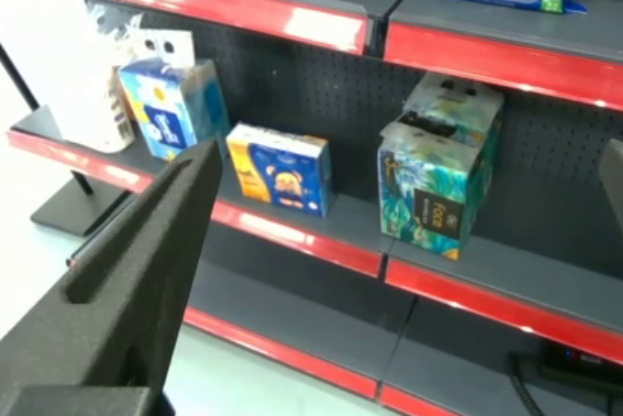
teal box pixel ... (440, 169)
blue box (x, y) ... (173, 108)
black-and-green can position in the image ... black-and-green can not found
